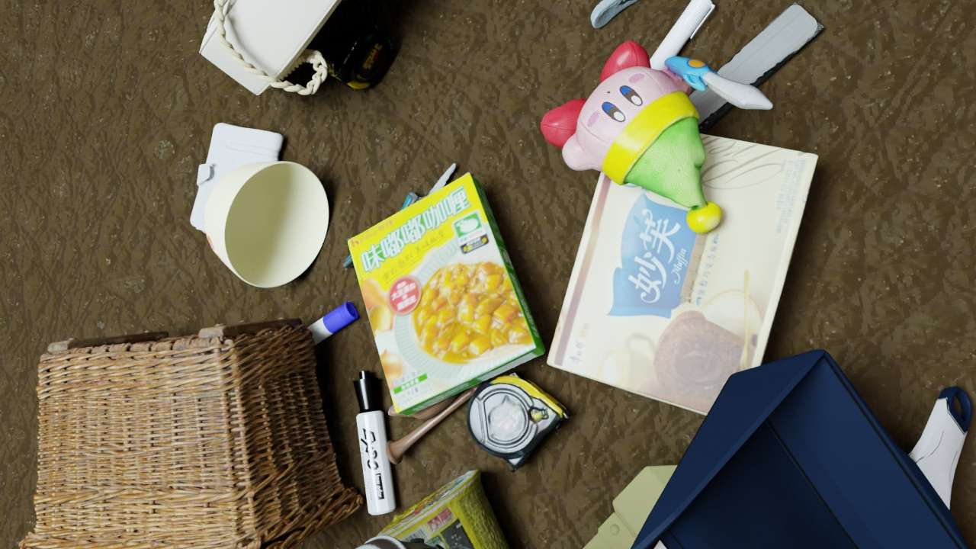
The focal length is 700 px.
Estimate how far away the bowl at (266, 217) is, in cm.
65.6
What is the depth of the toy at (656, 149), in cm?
50.8
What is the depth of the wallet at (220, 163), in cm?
71.2
